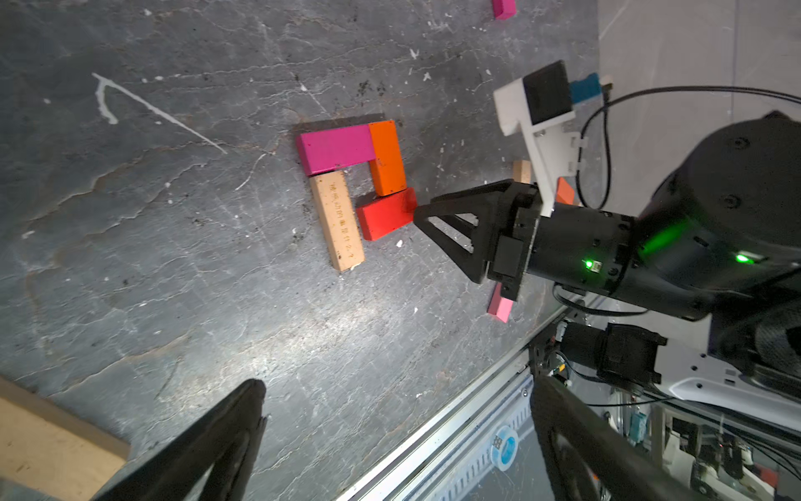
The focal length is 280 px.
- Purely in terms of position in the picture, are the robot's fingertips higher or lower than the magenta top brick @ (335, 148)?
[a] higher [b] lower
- b
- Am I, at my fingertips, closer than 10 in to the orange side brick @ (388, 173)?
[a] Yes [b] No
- a
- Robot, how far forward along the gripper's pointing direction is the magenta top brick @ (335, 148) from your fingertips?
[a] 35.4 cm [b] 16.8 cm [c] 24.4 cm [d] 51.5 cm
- b
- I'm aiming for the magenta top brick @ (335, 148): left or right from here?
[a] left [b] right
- a
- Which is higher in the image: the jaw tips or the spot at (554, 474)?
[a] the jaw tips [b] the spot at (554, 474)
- a
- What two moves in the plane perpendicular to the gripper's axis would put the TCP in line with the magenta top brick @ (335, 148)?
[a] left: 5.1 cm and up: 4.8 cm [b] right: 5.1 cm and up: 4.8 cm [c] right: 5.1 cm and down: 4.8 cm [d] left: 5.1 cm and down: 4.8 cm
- a
